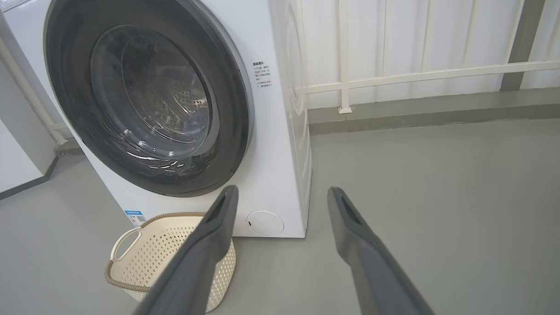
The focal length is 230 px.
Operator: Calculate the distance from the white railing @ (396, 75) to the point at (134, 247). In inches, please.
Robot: About 51.0 inches
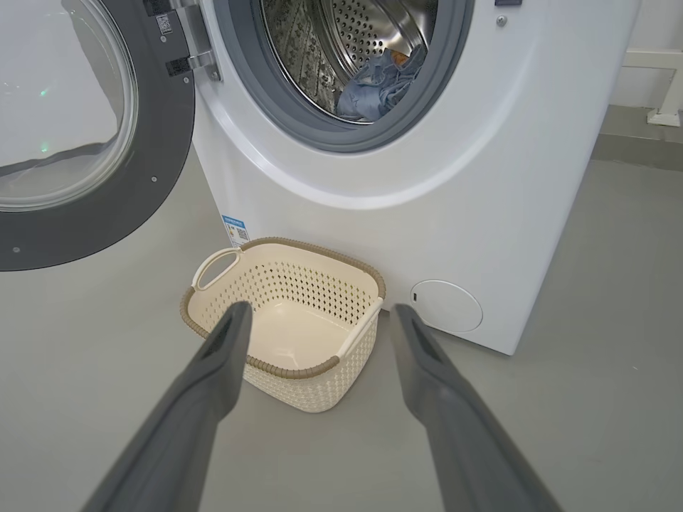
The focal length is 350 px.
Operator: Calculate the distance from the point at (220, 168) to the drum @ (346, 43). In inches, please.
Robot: About 13.3 inches
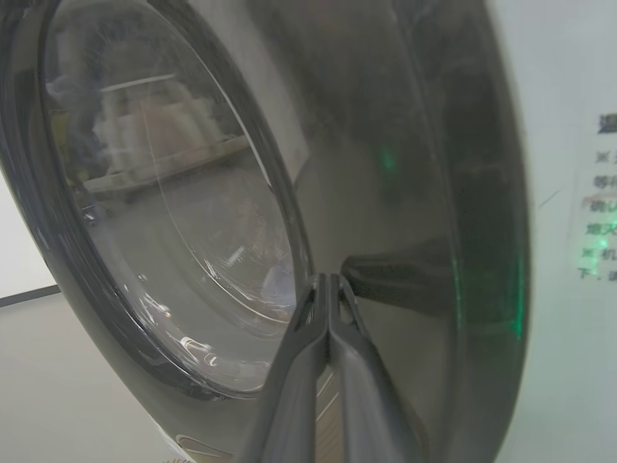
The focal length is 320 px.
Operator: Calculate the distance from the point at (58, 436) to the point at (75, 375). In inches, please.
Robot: About 7.3 inches
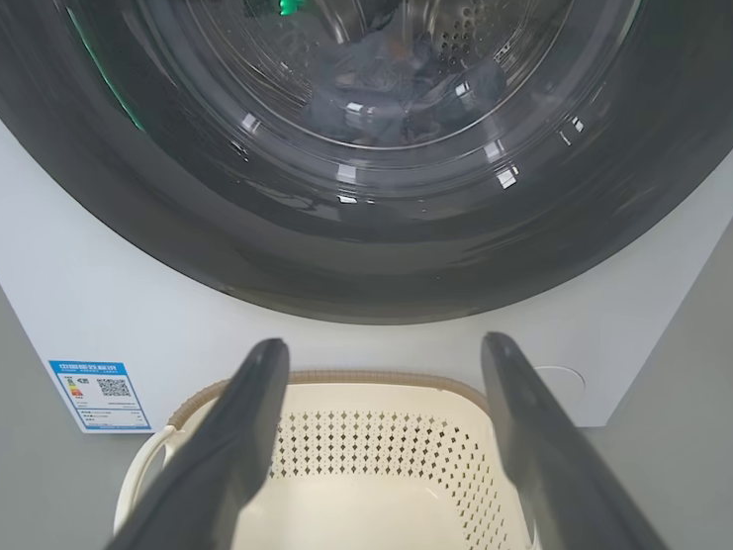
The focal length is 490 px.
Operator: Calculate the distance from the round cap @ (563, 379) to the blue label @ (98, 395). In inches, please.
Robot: About 17.5 inches
